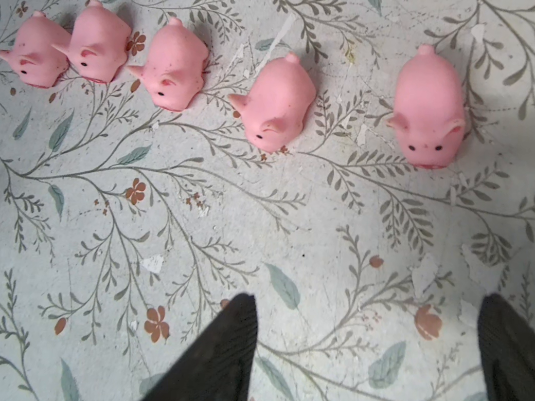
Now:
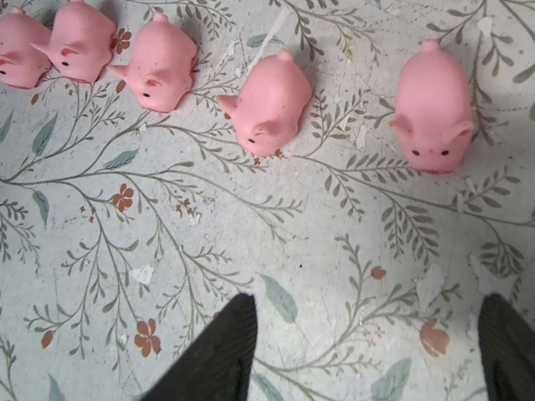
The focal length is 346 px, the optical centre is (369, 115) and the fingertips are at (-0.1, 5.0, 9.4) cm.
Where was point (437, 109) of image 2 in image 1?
[432, 108]
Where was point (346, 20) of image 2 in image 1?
[349, 26]
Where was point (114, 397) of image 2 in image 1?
[124, 381]
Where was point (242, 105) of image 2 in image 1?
[251, 103]
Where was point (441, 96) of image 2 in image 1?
[436, 96]
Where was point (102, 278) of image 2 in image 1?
[114, 267]
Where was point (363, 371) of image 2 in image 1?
[361, 354]
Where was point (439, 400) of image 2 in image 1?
[431, 381]
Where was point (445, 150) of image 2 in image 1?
[438, 145]
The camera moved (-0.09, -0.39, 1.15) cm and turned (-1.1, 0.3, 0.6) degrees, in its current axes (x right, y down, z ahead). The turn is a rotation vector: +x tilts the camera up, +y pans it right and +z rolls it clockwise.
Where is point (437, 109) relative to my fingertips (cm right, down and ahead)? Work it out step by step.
Match in image 1: (432, 108)
Lens distortion: small
Corrected for the turn = (432, 108) rotated by (1.1, -0.3, -0.6) degrees = (430, 101)
Disparity in y = 101 - 109 = -8 px, too small to triangulate
Estimated depth: about 13.2 cm
Right of the camera = (x - centre x) * depth / focal length = (437 - 369) * 13.2 / 346 = 2.6 cm
Down from the camera = (y - centre y) * depth / focal length = (109 - 115) * 13.2 / 346 = -0.2 cm
From the fingertips = (right, down, depth) - fingertips = (2.6, -0.2, 13.2) - (-0.1, 5.0, 9.4) = (2.7, -5.2, 3.8) cm
Would the fingertips close on that exact spot? no
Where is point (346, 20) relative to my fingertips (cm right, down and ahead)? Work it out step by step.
Match in image 1: (349, 26)
Lens distortion: small
Corrected for the turn = (349, 26) rotated by (1.1, -0.3, -0.6) degrees = (346, 19)
Disparity in y = 19 - 20 = -1 px, too small to triangulate
Estimated depth: about 17.9 cm
Right of the camera: about -1.2 cm
Down from the camera: about -4.6 cm
From the fingertips = (right, down, depth) - fingertips = (-1.2, -4.6, 17.9) - (-0.1, 5.0, 9.4) = (-1.1, -9.6, 8.5) cm
Would the fingertips close on that exact spot? no
